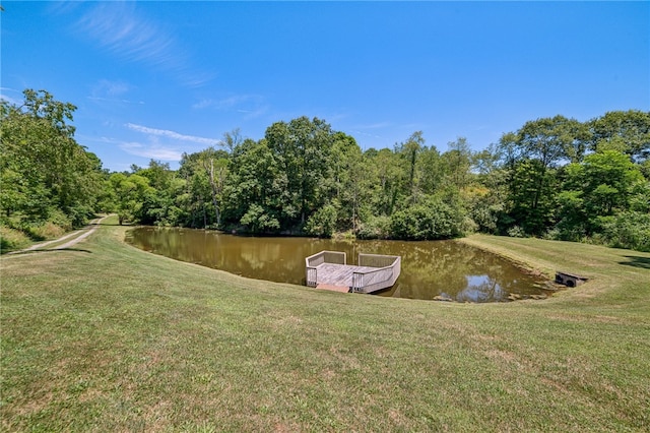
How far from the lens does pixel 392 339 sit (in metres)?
5.25

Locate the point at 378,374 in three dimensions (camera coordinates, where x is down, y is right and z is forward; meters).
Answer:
(2.37, 0.80, 4.09)

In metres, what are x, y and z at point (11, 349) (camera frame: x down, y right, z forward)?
(1.84, -4.34, 3.78)

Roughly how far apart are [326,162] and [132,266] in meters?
24.2

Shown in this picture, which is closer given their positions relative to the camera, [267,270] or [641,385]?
[641,385]

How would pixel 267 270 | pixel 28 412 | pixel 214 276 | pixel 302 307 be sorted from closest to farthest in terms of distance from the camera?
pixel 28 412
pixel 302 307
pixel 214 276
pixel 267 270

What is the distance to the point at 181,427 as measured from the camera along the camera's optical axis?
2883 millimetres

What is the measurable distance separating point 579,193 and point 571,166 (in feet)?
9.34

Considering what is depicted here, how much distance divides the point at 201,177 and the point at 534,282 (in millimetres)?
38760

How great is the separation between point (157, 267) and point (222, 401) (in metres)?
9.92

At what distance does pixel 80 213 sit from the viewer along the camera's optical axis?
93.3 feet

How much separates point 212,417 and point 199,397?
0.40 m

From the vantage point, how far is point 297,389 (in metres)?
3.63

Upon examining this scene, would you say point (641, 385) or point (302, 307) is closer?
point (641, 385)

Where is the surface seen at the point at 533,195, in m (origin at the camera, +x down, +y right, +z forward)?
(-2.19, 21.94, 28.69)

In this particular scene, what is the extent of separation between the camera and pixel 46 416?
2820 mm

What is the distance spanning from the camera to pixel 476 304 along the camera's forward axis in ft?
32.2

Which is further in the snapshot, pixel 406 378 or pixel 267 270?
pixel 267 270

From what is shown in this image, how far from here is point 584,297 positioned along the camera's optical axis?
9.55 m

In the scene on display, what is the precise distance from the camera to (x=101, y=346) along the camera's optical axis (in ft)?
13.5

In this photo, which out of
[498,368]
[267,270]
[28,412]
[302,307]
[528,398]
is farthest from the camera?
[267,270]

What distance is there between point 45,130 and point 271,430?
46.1 feet

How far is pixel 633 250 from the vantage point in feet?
58.2
